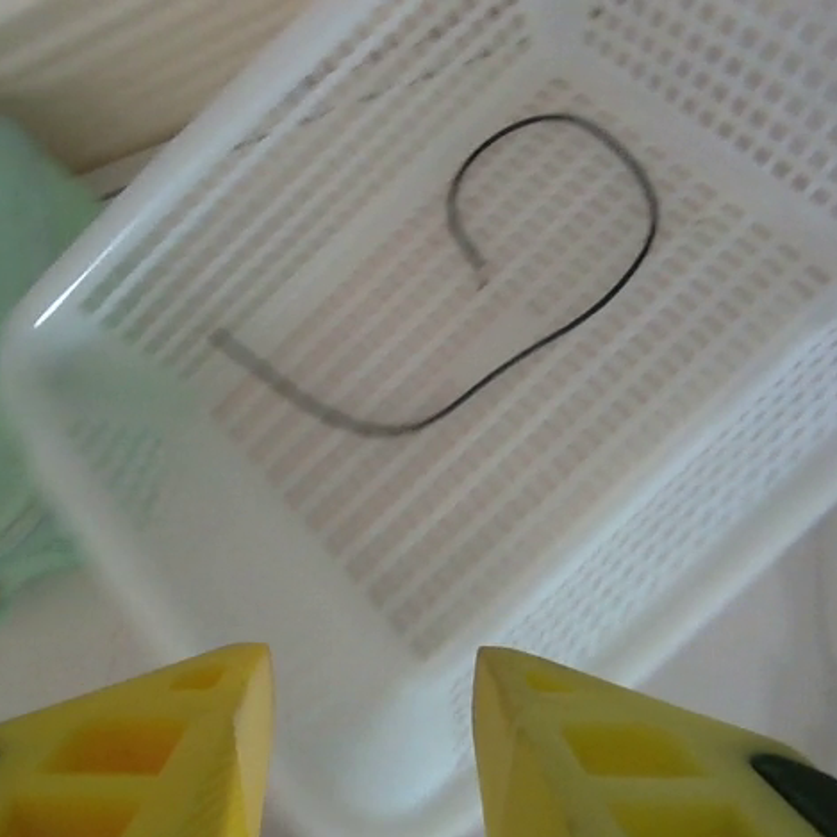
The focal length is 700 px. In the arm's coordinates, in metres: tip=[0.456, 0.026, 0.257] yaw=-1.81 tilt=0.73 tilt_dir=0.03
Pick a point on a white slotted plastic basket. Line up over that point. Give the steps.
White slotted plastic basket: pixel (727, 498)
Where the gripper would land: (493, 619)
Offset right in the image ~ 0.084 m
Offset up in the image ~ 0.043 m
Image right, in the arm's axes = (cos(yaw), sin(yaw)) = (cos(-1.81), sin(-1.81)) = (-0.237, -0.972)
Image up, in the arm's axes = (-sin(yaw), cos(yaw)) = (0.972, -0.237)
Move = offset right * image right + offset up * image up = 0.084 * (-0.237, -0.972) + 0.043 * (0.972, -0.237) = (0.022, -0.092) m
New position = tip + move = (0.456, 0.026) + (0.022, -0.092) = (0.478, -0.066) m
Distance to move = sqrt(0.022**2 + (-0.092)**2) = 0.095 m
Lined up before the move (within 0.02 m)? 0.095 >= 0.02, so no
